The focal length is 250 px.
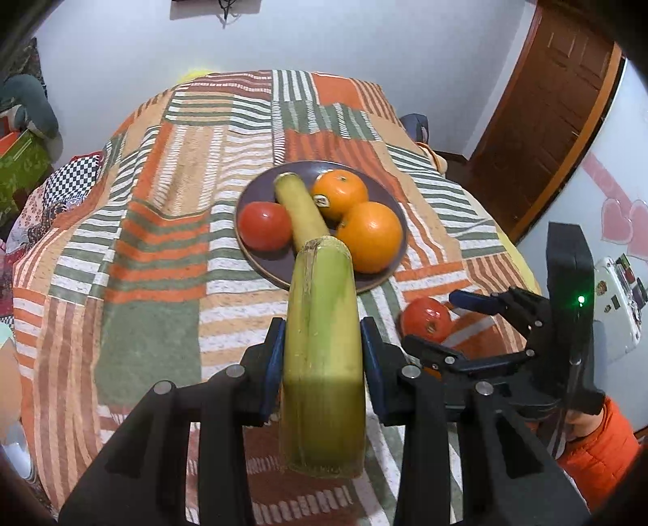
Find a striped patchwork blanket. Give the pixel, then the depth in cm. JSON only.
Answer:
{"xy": [162, 243], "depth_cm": 22.9}

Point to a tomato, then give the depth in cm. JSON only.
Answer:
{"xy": [265, 225], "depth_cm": 21.1}

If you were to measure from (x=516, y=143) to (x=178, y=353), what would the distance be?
225.8cm

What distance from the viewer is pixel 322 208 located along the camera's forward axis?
10.20 inches

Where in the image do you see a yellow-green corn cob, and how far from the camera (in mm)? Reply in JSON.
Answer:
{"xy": [322, 344], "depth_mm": 98}

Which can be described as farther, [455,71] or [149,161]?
[455,71]

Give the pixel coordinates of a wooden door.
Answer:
[547,109]

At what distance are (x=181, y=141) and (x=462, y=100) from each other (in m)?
1.997

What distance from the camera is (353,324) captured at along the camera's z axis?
0.108 metres

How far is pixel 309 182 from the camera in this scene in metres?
0.304

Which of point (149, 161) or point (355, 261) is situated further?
point (149, 161)

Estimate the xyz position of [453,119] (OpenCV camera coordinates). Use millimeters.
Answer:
(1028, -1134, 1557)

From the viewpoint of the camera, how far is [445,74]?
46.84 inches

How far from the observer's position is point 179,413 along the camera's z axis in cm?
6.0

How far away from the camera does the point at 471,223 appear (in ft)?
1.152

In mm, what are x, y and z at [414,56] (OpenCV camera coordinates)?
(546, -1244, 1053)

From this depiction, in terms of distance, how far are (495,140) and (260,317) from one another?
89.10 inches

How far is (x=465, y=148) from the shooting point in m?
1.879

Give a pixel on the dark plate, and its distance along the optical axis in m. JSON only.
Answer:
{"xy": [370, 278], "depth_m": 0.239}

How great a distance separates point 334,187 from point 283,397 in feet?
0.693

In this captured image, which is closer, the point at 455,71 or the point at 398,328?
the point at 398,328

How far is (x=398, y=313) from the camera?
22.4 cm
